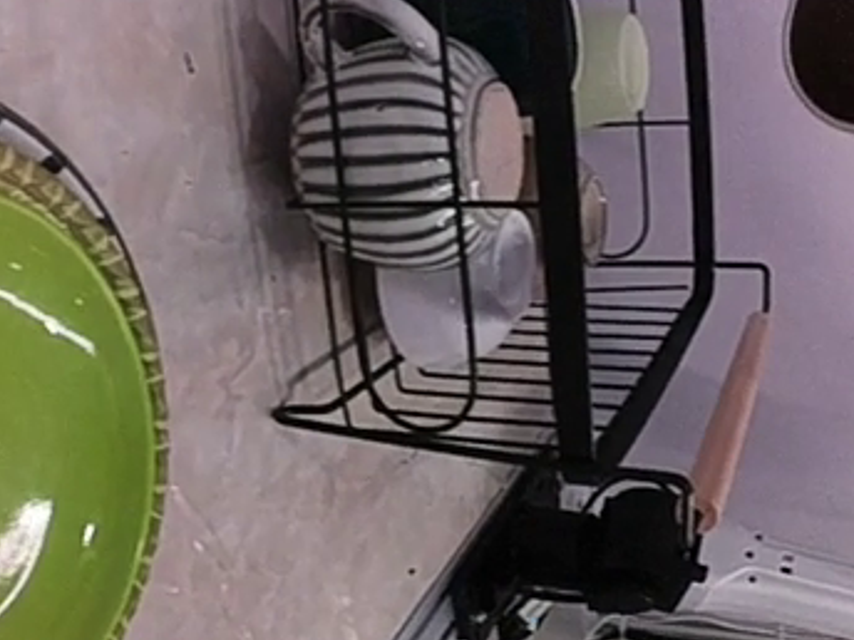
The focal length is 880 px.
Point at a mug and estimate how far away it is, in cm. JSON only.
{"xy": [381, 112], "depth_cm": 32.4}
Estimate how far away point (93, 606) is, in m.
0.239
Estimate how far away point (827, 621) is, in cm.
56.7
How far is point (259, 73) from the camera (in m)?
0.370
